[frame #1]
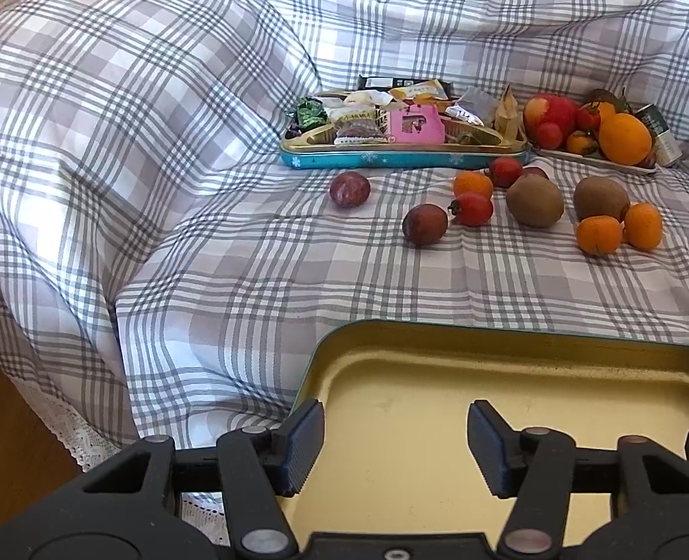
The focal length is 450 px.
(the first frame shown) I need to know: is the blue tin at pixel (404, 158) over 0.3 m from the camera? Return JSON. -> {"answer": true}
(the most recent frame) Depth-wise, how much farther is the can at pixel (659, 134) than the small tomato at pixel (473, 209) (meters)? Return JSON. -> {"answer_m": 0.123}
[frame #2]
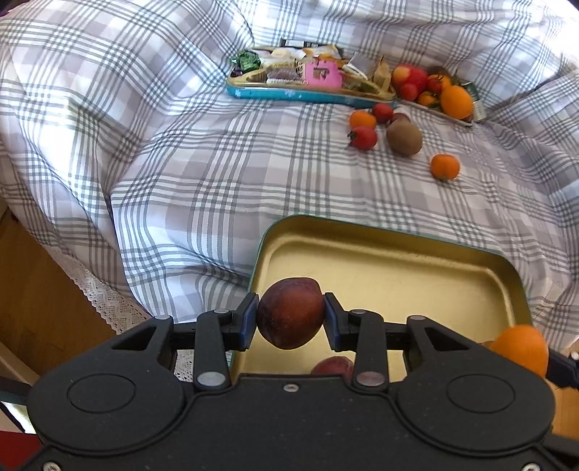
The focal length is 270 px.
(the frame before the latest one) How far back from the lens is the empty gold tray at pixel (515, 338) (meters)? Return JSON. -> {"answer_m": 0.290}
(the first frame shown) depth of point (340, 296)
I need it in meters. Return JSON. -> {"answer_m": 0.343}
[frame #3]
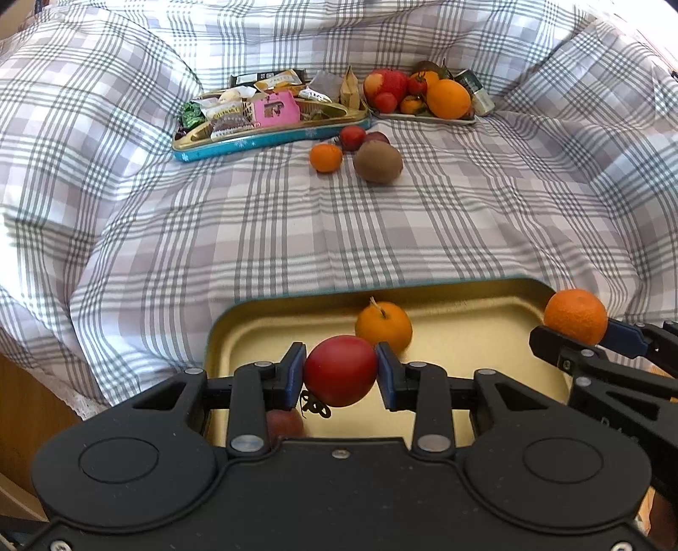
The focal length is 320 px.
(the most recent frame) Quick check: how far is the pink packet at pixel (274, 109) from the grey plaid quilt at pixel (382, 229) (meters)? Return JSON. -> {"answer_m": 0.262}
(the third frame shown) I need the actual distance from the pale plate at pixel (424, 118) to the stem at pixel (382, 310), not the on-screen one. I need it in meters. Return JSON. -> {"answer_m": 0.372}
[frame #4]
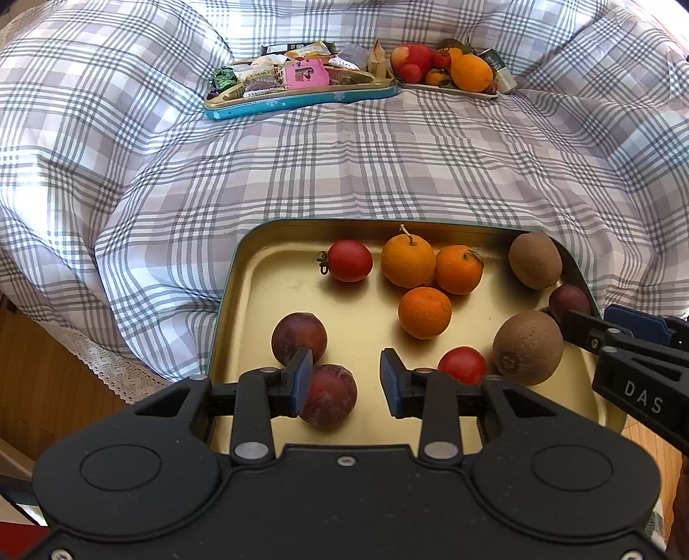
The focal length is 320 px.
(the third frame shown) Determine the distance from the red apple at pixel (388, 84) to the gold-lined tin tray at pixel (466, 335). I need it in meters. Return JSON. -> {"answer_m": 0.400}
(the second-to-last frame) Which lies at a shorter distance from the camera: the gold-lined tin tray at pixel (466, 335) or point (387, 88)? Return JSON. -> {"answer": "gold-lined tin tray at pixel (466, 335)"}
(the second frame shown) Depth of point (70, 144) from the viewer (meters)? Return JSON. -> {"answer_m": 0.221}
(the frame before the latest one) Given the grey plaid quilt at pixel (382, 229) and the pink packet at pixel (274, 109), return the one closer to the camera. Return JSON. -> {"answer": "grey plaid quilt"}
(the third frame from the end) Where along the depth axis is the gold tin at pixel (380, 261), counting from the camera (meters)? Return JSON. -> {"answer_m": 0.273}
